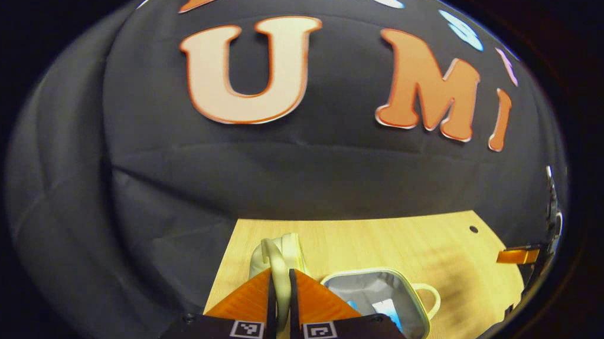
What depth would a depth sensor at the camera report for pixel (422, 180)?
Maybe 56 centimetres.
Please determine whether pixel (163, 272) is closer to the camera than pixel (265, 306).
No.
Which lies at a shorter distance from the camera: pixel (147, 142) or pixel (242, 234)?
Pixel (147, 142), it seems.
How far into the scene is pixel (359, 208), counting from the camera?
Estimated at 62 centimetres.
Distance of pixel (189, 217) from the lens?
Maybe 55 centimetres.
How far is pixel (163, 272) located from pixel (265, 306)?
It comes to 79 centimetres.
